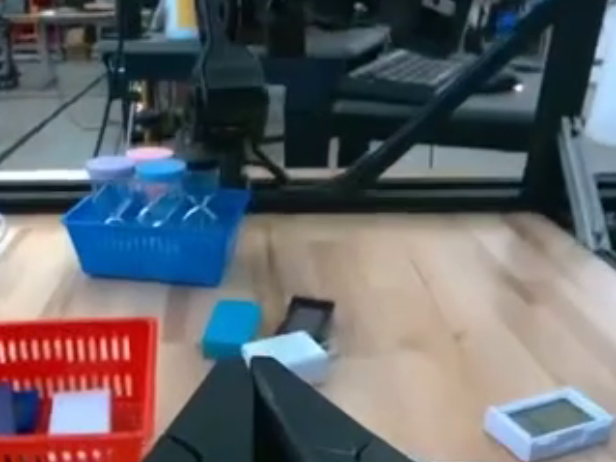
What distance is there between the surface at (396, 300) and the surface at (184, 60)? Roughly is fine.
I get 64 cm.

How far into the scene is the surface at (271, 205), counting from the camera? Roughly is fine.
It's 72 cm away.

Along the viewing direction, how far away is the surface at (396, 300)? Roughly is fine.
Close to 54 cm.

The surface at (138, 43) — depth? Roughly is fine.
The surface at (138, 43) sits about 107 cm away.

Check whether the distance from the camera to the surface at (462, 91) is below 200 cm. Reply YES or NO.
YES

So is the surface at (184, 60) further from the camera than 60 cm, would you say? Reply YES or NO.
YES

